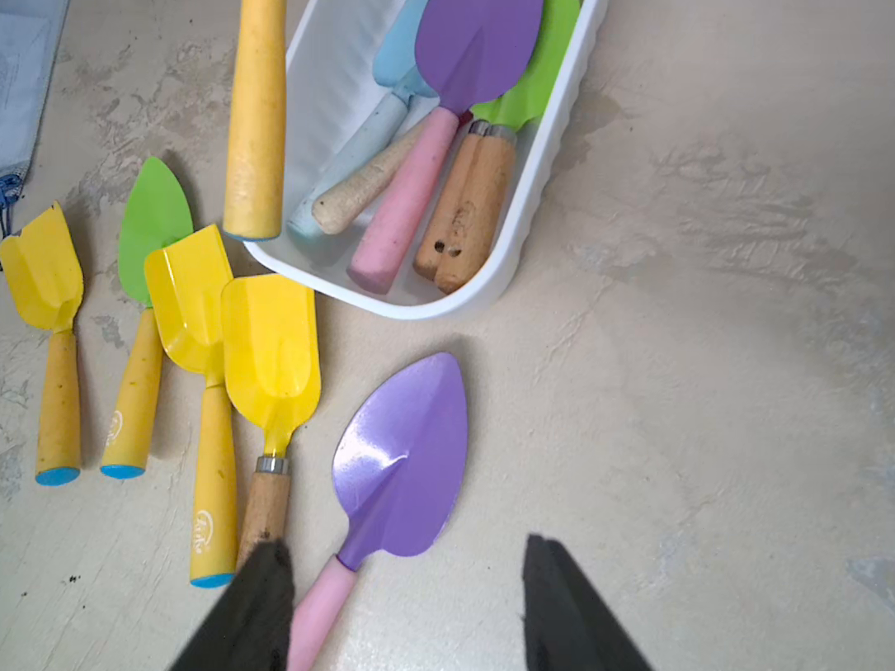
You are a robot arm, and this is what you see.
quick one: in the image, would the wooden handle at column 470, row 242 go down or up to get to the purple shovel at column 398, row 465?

down

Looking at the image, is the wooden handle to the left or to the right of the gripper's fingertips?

right

